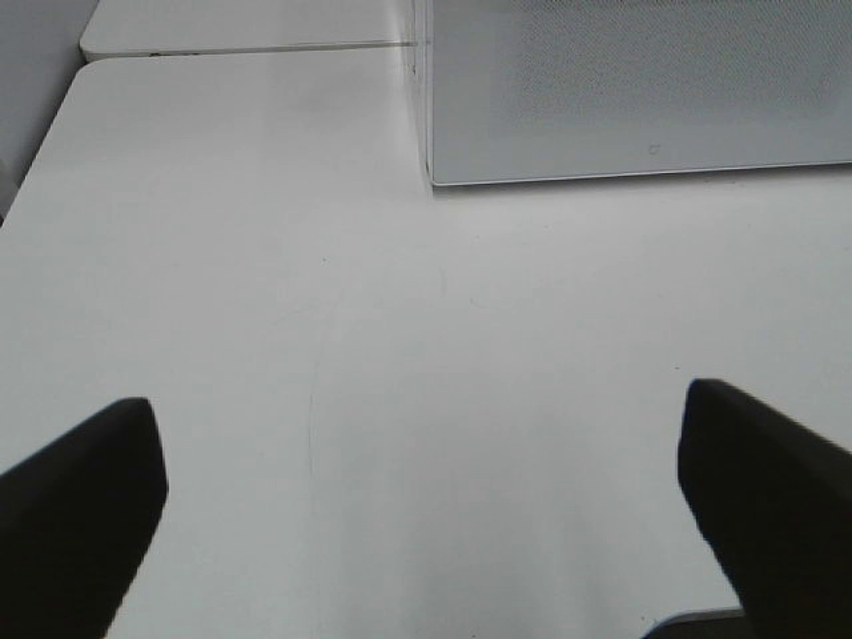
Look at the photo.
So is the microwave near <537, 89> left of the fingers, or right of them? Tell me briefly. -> In the photo, the microwave near <537, 89> is found to the right of the gripper.
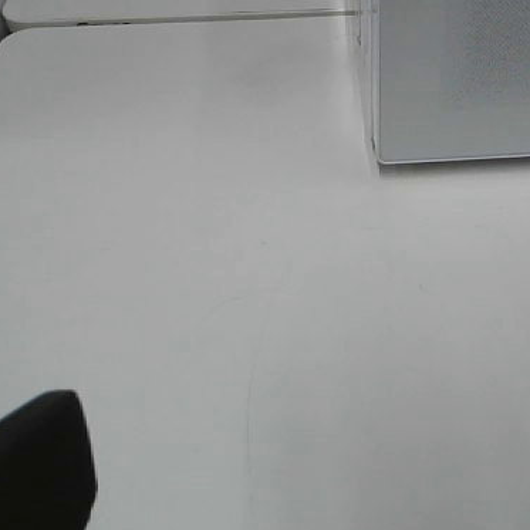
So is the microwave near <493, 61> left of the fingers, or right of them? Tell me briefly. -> In the photo, the microwave near <493, 61> is found to the right of the gripper.
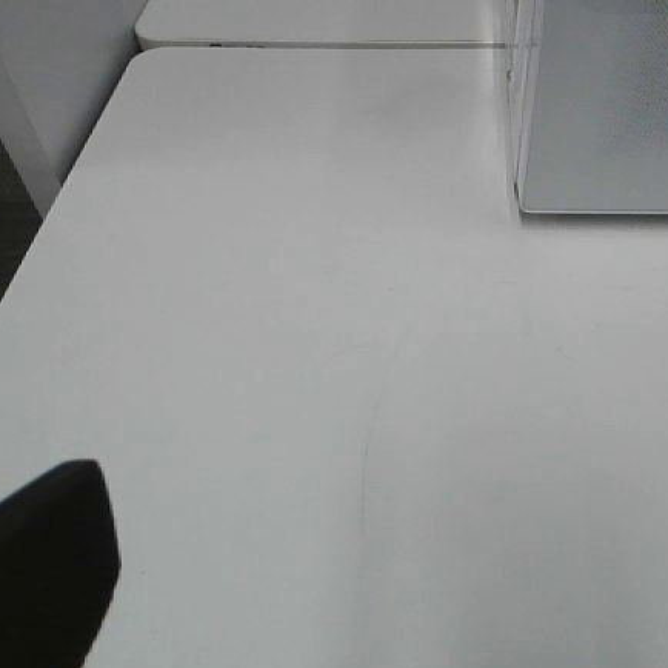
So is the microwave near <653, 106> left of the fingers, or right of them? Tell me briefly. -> In the photo, the microwave near <653, 106> is found to the right of the gripper.
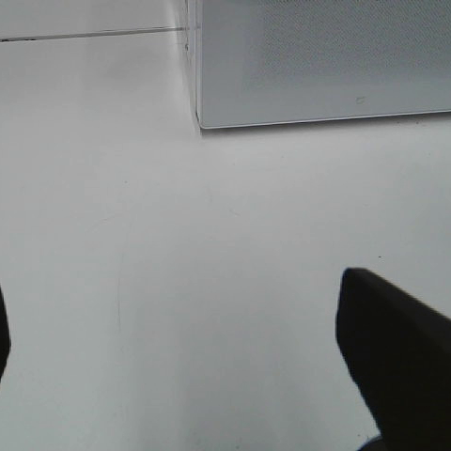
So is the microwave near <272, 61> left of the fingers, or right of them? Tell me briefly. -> In the photo, the microwave near <272, 61> is found to the right of the gripper.
